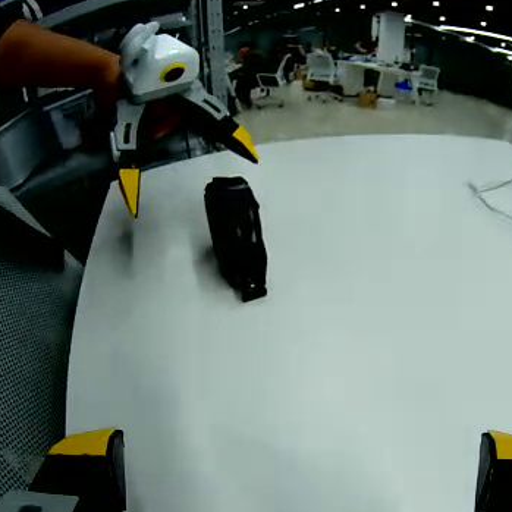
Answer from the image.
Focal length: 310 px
Can you tell how far the tape measure at (x=235, y=235) is from the camera in mm?
Answer:
264 millimetres
How long is the tape measure at (x=235, y=235) in actual size in mm?
Answer:
114 millimetres
